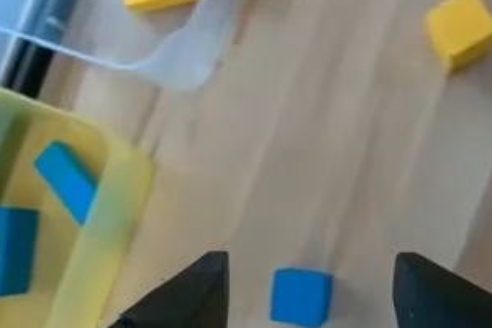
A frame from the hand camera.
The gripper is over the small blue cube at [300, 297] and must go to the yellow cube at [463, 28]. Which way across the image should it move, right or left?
right
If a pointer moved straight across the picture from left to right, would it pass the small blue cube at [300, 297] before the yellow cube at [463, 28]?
yes
